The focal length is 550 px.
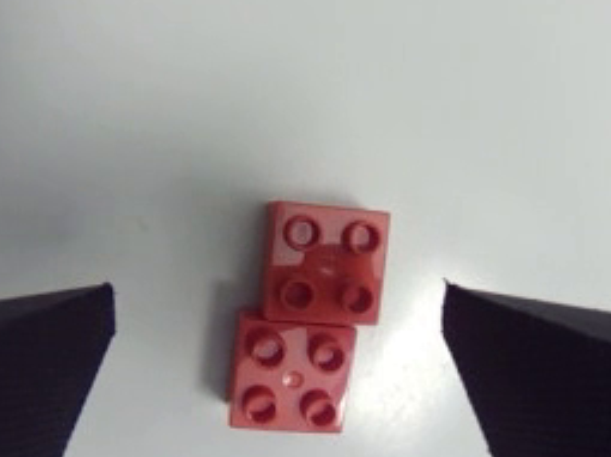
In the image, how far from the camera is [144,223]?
153 millimetres

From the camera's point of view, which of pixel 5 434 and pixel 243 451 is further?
pixel 243 451

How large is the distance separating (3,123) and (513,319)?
145 millimetres

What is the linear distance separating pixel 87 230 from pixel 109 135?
2.9 centimetres

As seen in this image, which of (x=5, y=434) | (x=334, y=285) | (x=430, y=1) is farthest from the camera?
(x=430, y=1)

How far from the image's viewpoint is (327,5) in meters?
0.16

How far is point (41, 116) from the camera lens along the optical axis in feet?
0.48

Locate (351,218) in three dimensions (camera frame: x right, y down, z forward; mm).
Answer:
(12, -2, 143)

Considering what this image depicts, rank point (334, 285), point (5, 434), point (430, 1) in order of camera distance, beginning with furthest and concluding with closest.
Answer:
1. point (430, 1)
2. point (334, 285)
3. point (5, 434)

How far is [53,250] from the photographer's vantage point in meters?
0.15

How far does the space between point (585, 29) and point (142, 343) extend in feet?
0.62

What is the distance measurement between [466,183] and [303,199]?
5.3 cm

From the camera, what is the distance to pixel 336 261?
143 mm

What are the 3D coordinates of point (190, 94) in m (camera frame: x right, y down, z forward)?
(-0.034, -0.039, 0.154)

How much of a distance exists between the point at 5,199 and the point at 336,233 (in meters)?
0.10

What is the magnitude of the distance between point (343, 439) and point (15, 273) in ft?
0.37

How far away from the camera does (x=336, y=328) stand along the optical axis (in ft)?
0.47

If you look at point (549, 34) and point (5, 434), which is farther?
point (549, 34)

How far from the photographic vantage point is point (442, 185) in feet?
0.55

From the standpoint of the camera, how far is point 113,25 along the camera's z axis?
0.488ft

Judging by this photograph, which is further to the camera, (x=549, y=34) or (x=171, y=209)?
(x=549, y=34)

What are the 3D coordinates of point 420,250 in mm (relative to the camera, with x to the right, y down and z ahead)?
(36, 7, 168)

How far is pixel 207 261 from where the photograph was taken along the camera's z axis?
15.7 centimetres
